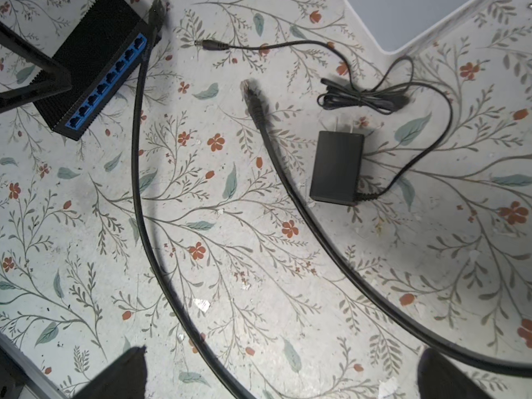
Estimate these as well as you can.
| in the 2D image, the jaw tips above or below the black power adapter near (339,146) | below |
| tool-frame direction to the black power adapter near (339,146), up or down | up |
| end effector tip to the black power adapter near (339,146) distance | 15.2cm |
